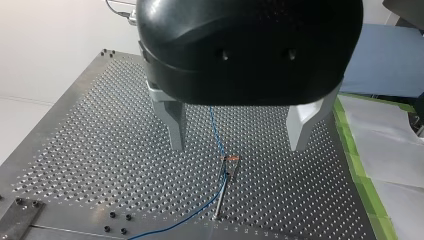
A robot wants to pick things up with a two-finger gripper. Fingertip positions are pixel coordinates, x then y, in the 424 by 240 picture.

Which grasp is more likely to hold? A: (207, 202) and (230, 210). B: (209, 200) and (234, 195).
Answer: B

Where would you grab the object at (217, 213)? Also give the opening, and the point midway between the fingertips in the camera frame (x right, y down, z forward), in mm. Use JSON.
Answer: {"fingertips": [[213, 194], [229, 198]], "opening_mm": 30, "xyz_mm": [11, 128, 578]}

